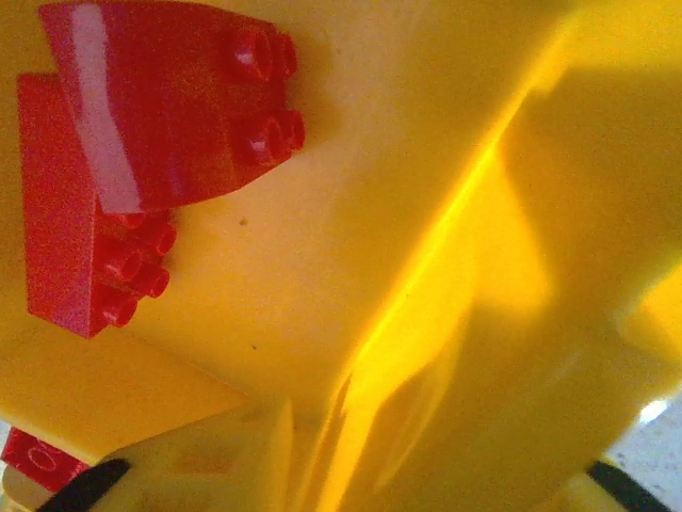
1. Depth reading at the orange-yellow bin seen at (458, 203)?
10.4 cm
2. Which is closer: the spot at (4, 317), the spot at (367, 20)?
the spot at (367, 20)
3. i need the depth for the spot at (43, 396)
12.5 cm
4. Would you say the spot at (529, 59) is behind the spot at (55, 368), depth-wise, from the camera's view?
no
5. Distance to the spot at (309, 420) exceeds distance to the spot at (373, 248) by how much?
3.4 cm
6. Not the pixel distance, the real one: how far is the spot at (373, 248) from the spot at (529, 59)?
5.8 cm
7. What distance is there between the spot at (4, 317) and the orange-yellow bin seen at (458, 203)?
13.7 cm
